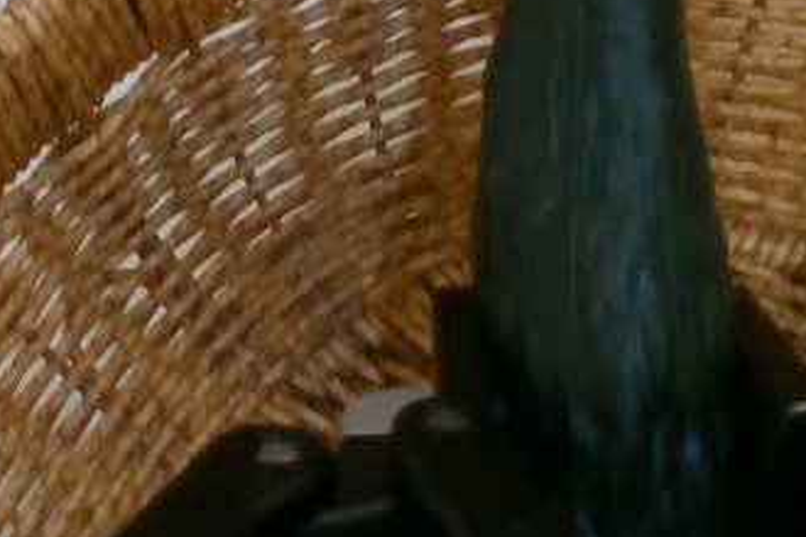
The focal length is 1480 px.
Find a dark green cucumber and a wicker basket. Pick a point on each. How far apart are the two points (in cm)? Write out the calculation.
Dark green cucumber: pixel (603, 275), depth ≈ 16.0 cm
Wicker basket: pixel (96, 283), depth ≈ 23.5 cm
Offset in the image plane ≈ 6.7 cm
Depth offset = 23.5 - 16.0 = 7.5 cm
Distance = √(offset in the image plane² + depth offset²) = √(6.7² + 7.5²) = 10.1 cm
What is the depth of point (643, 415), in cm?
15.5
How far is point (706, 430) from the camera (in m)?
0.156
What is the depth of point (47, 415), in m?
0.235
